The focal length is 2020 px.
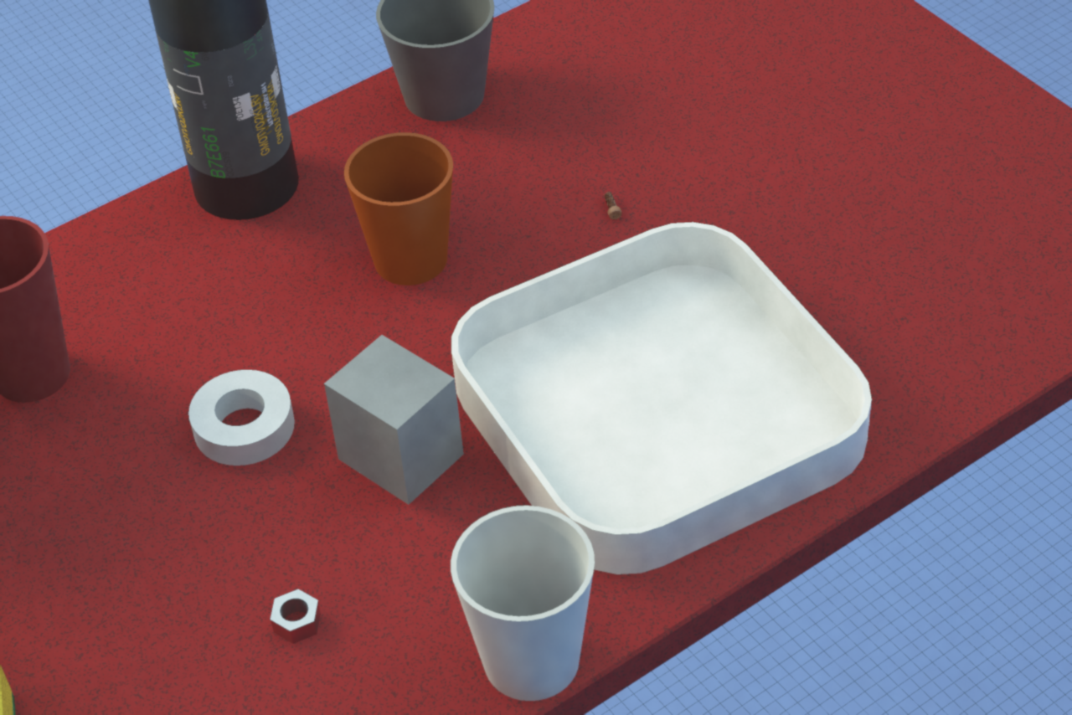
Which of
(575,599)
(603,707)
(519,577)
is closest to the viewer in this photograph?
(575,599)

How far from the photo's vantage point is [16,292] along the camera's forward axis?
1.24 metres

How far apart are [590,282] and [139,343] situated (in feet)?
1.00

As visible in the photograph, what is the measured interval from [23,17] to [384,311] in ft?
6.51

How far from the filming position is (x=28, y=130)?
116.48 inches

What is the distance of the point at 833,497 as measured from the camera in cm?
123.0

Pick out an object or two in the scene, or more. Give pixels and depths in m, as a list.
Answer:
- nut [290, 607]: 1.188 m

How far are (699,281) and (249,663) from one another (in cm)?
40.6

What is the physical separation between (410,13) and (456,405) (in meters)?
0.39

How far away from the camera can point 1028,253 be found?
1.37 meters

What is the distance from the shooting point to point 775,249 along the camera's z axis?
4.529 ft

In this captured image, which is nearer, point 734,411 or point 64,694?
point 64,694

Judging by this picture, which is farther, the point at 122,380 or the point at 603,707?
the point at 603,707

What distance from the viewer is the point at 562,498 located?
4.058ft

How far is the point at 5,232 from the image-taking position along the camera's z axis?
4.214 ft

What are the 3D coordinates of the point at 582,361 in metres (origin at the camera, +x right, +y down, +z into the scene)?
(0.030, 0.002, 1.314)

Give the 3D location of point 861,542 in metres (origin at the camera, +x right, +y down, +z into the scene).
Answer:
(0.382, 0.217, 2.367)

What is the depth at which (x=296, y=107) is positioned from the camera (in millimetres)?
2963
